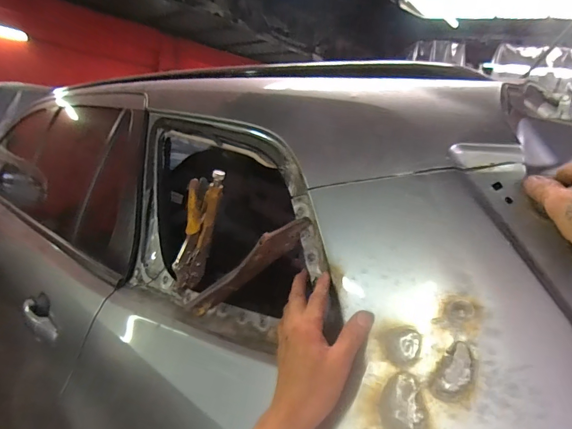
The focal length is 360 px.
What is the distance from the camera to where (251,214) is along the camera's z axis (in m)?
1.48

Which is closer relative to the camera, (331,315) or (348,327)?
(348,327)

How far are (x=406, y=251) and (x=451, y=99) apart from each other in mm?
199

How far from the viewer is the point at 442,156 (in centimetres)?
41.2

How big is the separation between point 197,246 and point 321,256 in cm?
21.8

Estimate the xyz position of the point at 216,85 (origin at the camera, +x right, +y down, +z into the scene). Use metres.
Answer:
(-0.136, -0.251, 0.695)

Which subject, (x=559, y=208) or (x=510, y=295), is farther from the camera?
(x=510, y=295)

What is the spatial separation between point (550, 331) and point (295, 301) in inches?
9.62

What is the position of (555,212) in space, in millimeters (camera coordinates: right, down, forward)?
(229, -1, 304)

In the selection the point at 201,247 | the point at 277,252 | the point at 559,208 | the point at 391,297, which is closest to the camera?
the point at 559,208

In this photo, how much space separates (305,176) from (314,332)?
219 millimetres

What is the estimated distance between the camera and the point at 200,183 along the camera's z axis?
527mm

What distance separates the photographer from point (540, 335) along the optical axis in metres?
0.32

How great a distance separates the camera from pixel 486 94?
1.380 feet

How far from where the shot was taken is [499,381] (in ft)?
1.04

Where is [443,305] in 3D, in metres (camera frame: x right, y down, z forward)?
(0.156, 0.090, 0.354)

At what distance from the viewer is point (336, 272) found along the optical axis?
0.43 meters

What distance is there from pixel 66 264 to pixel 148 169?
375mm

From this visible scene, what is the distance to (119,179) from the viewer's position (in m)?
1.00

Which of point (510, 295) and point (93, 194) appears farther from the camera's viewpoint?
point (93, 194)

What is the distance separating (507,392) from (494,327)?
55 millimetres

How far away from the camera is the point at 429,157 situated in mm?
416

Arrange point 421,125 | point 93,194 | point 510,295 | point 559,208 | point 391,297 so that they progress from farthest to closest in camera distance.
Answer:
point 93,194 > point 421,125 > point 391,297 > point 510,295 > point 559,208
